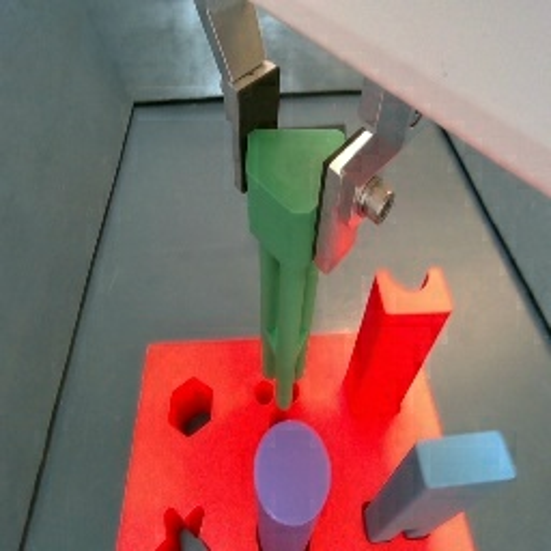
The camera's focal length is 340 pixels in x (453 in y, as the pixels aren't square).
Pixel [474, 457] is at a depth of 14.4cm.
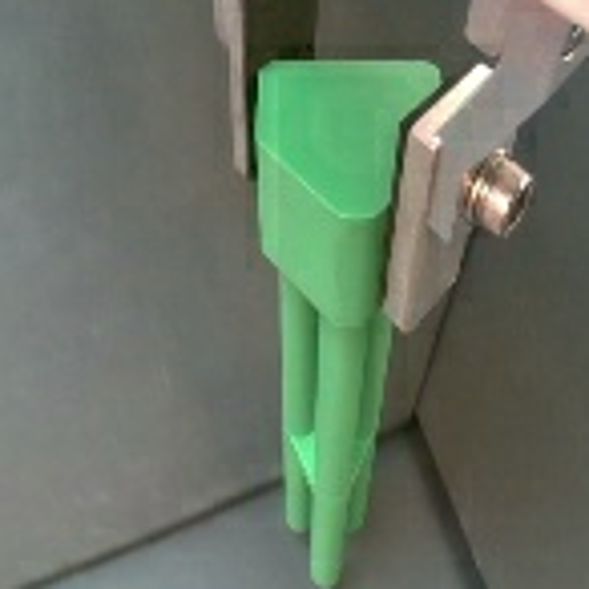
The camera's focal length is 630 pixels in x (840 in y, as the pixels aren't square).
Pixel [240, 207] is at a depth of 25.9cm.
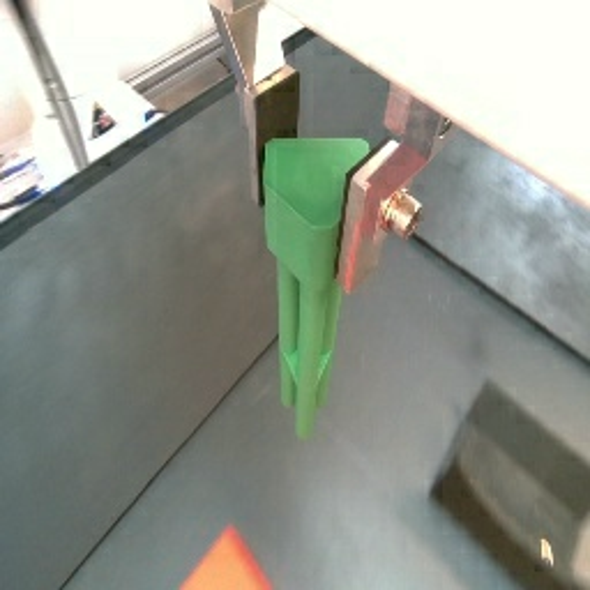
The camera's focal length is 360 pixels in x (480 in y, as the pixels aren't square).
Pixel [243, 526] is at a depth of 34.7cm.
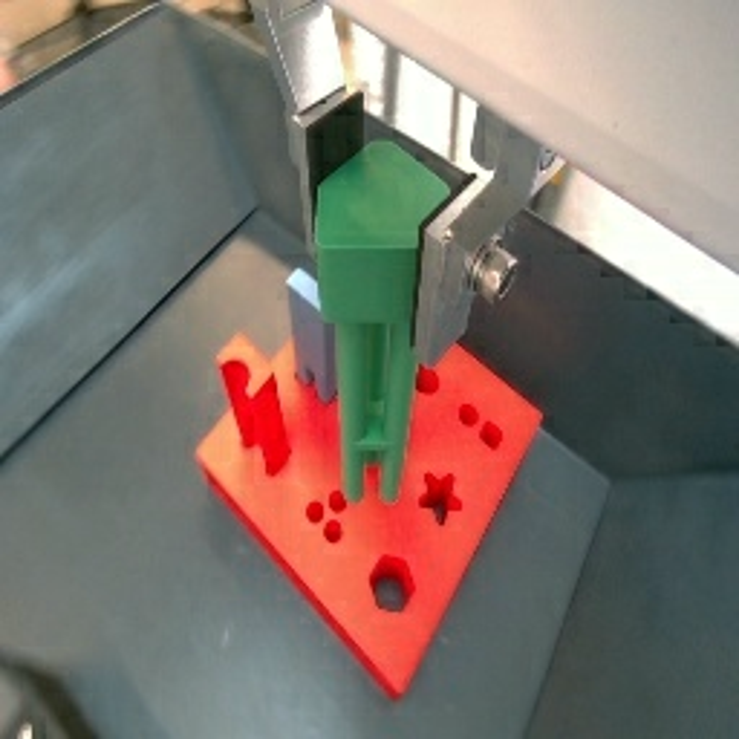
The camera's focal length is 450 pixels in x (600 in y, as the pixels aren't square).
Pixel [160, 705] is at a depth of 36.1cm.
